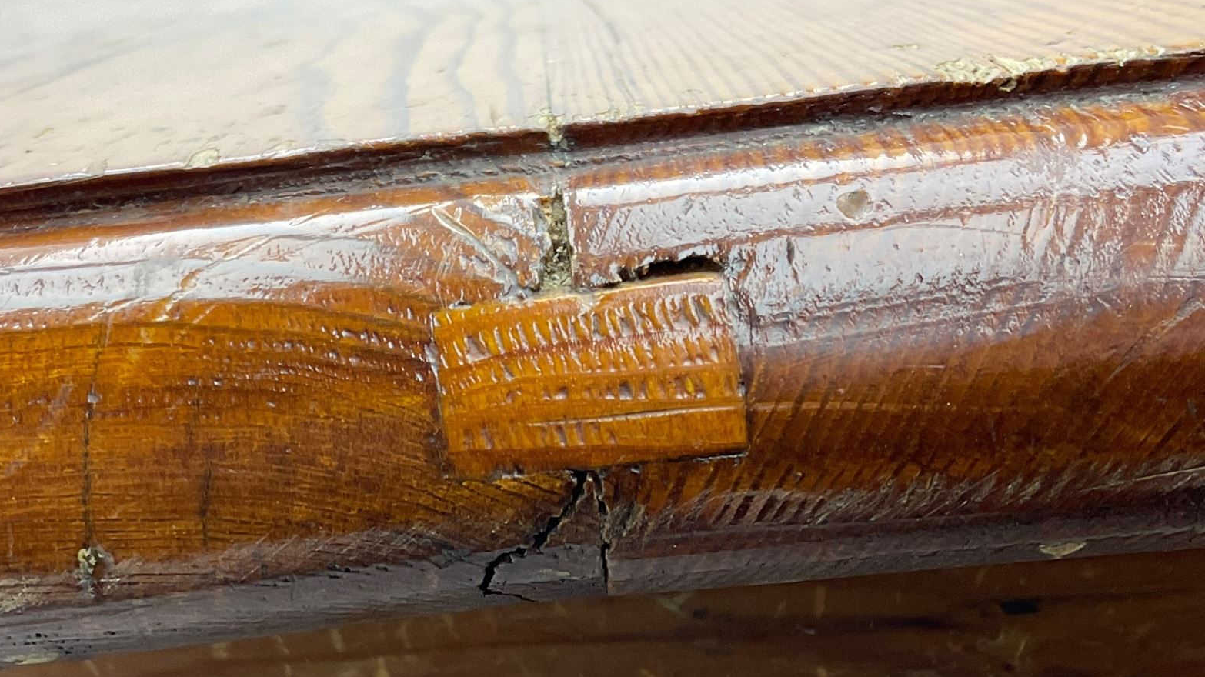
<question>Give the true size of the wooden joint along its longest axis.</question>
<answer>25 millimeters</answer>
<question>What's the camera depth reading for the wooden joint?</question>
<answer>101 millimeters</answer>
